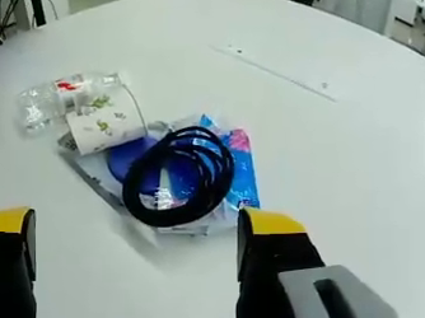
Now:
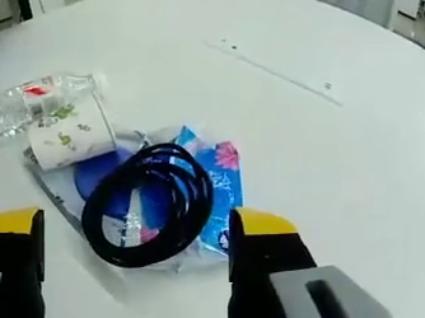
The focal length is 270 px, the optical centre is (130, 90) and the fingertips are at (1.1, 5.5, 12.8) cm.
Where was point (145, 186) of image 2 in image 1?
[173, 164]
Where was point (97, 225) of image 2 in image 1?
[134, 194]
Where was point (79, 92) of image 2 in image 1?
[108, 88]
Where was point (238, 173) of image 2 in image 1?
[250, 155]
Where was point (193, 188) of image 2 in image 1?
[218, 162]
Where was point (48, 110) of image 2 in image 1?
[81, 103]
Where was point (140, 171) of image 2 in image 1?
[167, 152]
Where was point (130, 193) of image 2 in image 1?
[159, 171]
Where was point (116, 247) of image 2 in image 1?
[150, 210]
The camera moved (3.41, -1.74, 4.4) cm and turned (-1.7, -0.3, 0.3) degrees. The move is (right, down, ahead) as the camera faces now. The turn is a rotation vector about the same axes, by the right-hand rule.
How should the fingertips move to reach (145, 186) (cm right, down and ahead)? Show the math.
Match in image 1: (173, 164)
Lens distortion: small
Corrected for the turn = (173, 164) rotated by (1.7, 0.3, -0.3) degrees = (174, 155)
Shift in y = 155 - 186 = -31 px
Pixels from centre = 155 - 90 = 65 px
Depth = (focal length · move down - pixels from centre · move ahead) / shift = (270 · (-1.74) - 65 · 4.4) / (-31) = (-469.8 - 286) / (-31) = -755.8 / (-31) = 24.4 cm
Right of the camera ≈ 1.4 cm
Down from the camera ≈ 9.1 cm
Offset = (right, down, depth) - fingertips = (1.4, 9.1, 24.4) - (1.1, 5.5, 12.8) = (0.3, 3.6, 11.6) cm
Is that point where the fingertips would close? no
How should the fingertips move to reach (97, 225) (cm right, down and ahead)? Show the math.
Match in image 1: (134, 194)
Lens distortion: too large to triangulate
Estimated depth ≈ 19.6 cm
Right of the camera ≈ -2.7 cm
Down from the camera ≈ 10.9 cm
Offset = (right, down, depth) - fingertips = (-2.7, 10.9, 19.6) - (1.1, 5.5, 12.8) = (-3.8, 5.4, 6.8) cm
Is that point where the fingertips would close? no
